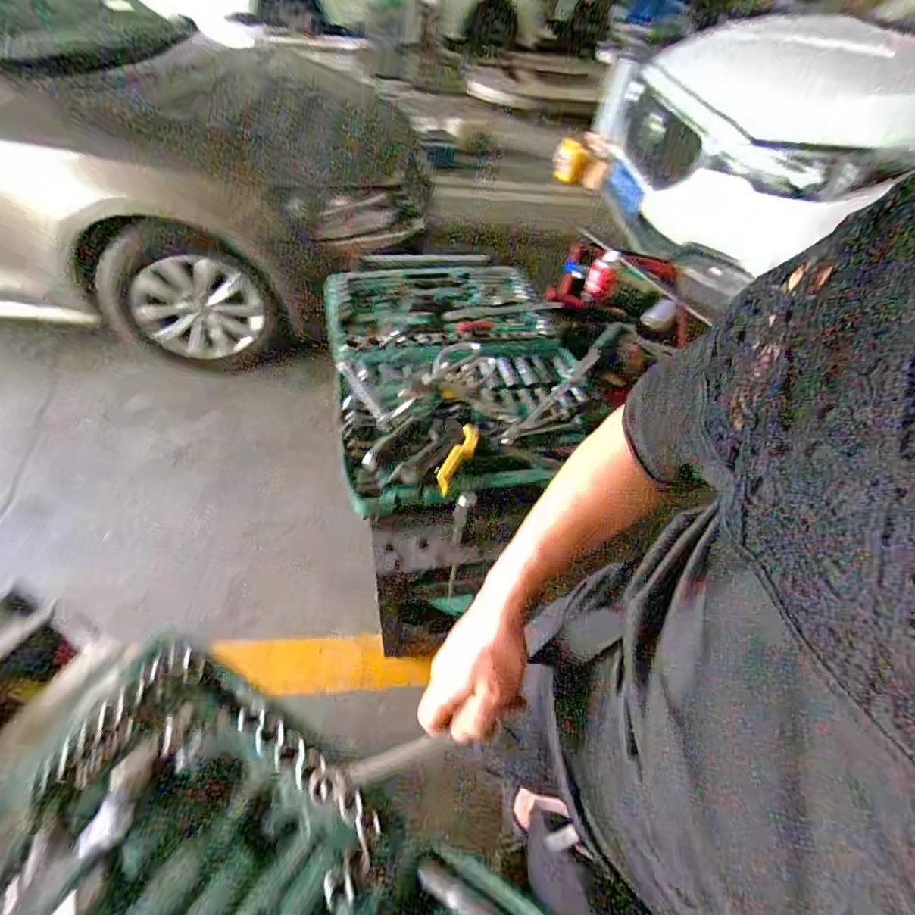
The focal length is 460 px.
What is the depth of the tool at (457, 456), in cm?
67.8
